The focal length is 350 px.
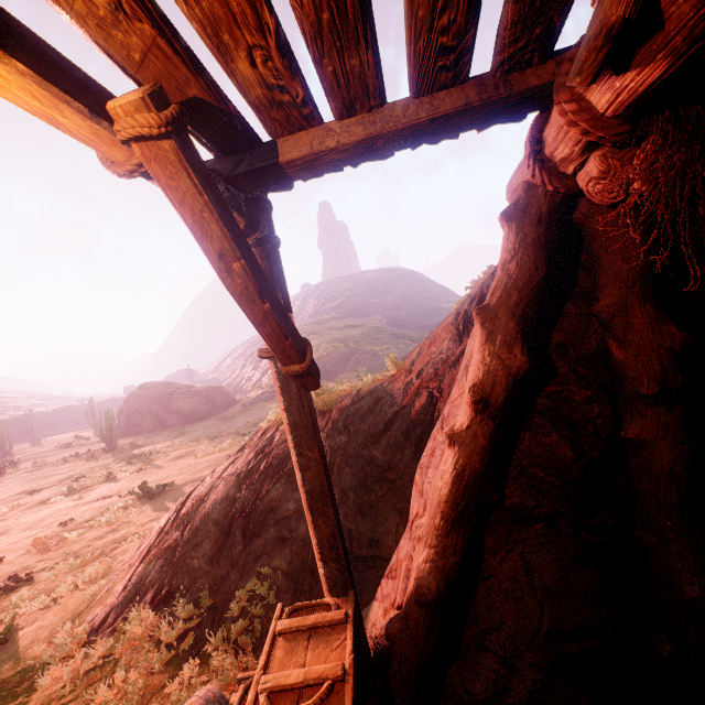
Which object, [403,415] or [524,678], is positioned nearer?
[524,678]

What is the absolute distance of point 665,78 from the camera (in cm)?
139

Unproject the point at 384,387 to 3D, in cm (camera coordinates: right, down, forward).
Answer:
(55, 59, 597)

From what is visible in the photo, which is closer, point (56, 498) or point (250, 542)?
point (250, 542)

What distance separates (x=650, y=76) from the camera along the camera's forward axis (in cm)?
139

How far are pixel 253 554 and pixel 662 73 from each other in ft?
19.1

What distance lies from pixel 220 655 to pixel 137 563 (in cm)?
300

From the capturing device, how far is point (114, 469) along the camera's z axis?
18031mm

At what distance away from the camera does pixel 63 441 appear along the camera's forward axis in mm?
42156

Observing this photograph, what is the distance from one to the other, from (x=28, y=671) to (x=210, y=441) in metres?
17.4

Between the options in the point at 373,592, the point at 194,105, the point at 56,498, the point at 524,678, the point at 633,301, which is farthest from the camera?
the point at 56,498

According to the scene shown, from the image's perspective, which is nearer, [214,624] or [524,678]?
[524,678]

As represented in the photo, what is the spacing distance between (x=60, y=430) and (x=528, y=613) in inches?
3157

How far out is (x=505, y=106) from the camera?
2084mm

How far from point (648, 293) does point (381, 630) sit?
3.55 m

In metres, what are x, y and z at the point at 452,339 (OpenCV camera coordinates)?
(1.61, -0.21, 5.71)

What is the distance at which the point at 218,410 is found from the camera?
36031mm

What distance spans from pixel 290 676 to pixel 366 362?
38.0m

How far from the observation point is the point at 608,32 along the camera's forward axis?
1212 mm

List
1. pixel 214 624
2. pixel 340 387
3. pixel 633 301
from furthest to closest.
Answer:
pixel 340 387 → pixel 214 624 → pixel 633 301

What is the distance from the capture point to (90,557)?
26.7 ft

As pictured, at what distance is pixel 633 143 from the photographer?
183 cm

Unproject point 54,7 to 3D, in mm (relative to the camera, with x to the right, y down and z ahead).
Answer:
(-1077, -1249, 1274)
